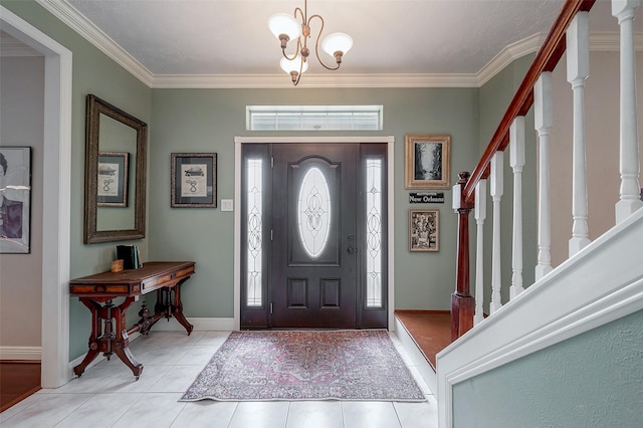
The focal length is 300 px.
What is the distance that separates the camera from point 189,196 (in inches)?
135

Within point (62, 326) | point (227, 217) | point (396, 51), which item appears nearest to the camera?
point (62, 326)

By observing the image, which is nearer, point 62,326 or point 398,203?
point 62,326

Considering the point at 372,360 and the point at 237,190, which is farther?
the point at 237,190

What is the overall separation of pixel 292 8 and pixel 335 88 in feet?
3.74

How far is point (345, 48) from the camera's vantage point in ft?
6.66

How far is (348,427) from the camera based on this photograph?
186 cm

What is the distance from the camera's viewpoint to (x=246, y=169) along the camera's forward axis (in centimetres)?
344

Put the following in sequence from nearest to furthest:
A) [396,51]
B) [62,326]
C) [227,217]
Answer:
[62,326] < [396,51] < [227,217]

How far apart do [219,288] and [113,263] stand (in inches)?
42.3

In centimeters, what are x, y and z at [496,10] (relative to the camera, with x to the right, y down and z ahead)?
(137, -159, 236)

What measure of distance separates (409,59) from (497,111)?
40.9 inches

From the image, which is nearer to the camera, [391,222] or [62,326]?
[62,326]

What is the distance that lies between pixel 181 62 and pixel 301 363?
3180mm

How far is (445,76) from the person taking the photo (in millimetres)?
3367

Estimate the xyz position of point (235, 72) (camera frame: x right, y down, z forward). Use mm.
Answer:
(-950, -1561, 3336)

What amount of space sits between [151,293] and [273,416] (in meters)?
2.19

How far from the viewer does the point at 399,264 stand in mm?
3402

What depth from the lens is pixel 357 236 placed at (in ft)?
11.2

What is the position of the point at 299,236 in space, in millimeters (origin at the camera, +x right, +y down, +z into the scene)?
(-245, 256, 3424)

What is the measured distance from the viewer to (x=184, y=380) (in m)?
2.38

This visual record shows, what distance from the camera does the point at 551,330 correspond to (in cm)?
89

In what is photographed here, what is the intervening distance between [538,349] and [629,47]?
85cm
